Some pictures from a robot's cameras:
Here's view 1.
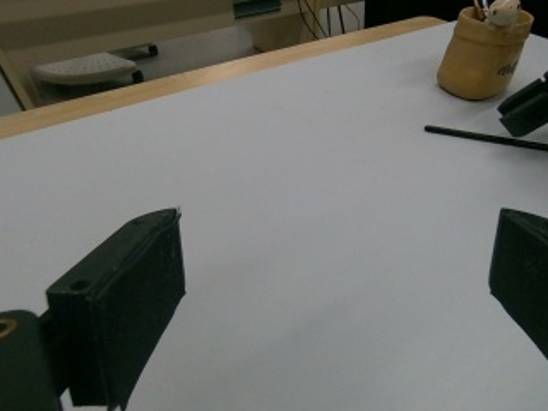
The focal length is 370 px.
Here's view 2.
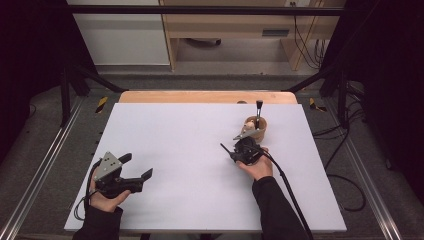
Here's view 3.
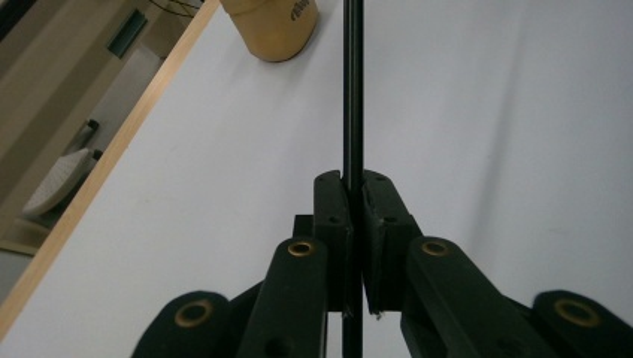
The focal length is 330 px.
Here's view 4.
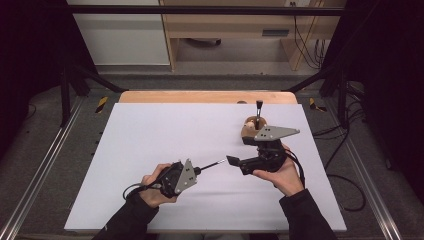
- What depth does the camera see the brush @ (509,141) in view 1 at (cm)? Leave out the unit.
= 32.7
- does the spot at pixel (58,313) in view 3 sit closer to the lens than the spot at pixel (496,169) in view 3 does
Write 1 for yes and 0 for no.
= 0
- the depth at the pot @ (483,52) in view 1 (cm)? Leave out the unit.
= 36.0
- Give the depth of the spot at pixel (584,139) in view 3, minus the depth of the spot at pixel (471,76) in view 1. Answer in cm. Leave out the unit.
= -20.1
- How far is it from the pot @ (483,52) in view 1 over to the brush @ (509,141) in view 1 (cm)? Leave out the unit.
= 10.1
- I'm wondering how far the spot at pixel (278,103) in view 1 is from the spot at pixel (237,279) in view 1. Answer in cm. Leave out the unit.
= 23.0
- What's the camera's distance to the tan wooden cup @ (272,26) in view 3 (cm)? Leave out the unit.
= 29.7
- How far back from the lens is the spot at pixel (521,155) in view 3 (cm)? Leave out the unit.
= 18.6
